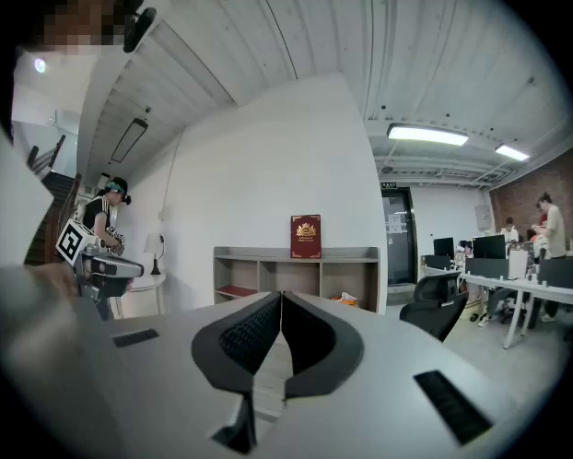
**Is it more than 30 cm from the camera to the tissue pack at (344, 298)? (Y/N)**
Y.

**What is the depth value of the spot at pixel (166, 233) (centimeters)? Just the number.**
117.0

**How far is the spot at pixel (262, 189) away from the spot at pixel (196, 218) (centimeters)? Just the number.**
63.5

**From this vantage point, how far off is the spot at pixel (262, 189) (centimeters)? Just the number.**
88.3

**What distance is the spot at pixel (224, 175) from the camera at (centimeters)? Just the number.**
100.5

**how far apart the tissue pack at (344, 298) and the spot at pixel (163, 208)
[centimeters] Just the number.**
187.1

**please estimate depth for the spot at pixel (161, 268)
[centimeters] Just the number.**
114.3

**What is the depth value of the spot at pixel (196, 218) (centimeters)? Just the number.**
103.7

